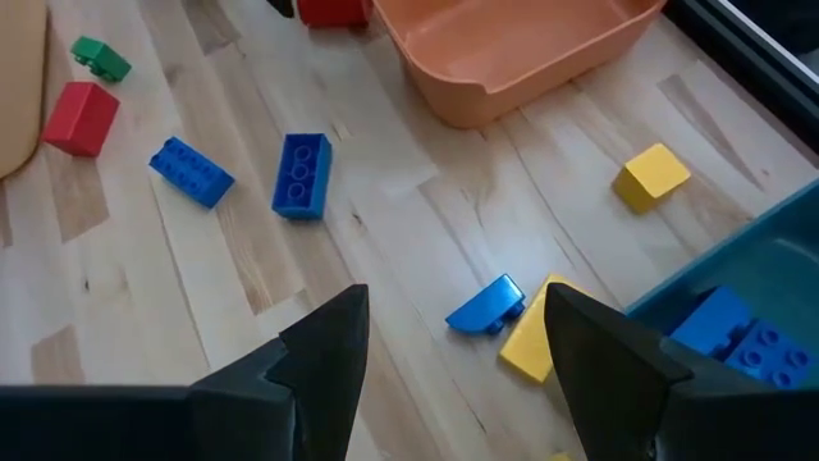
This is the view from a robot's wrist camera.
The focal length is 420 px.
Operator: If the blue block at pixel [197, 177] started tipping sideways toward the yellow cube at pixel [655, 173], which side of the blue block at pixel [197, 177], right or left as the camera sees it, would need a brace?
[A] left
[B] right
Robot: B
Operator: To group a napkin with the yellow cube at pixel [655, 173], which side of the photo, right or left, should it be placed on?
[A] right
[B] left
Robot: A
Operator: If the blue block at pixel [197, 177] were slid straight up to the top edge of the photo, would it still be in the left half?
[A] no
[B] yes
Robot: B
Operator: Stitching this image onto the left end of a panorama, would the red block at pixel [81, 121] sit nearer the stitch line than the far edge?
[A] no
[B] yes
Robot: A
